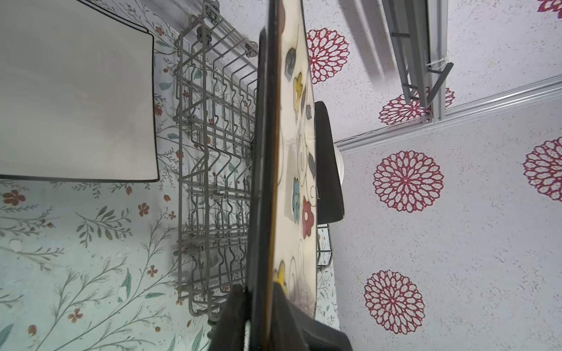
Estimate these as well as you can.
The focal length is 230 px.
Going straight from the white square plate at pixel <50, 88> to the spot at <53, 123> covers 36 mm.
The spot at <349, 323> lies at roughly 841 mm from the camera.
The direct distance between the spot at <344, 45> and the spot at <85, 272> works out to 619 mm.
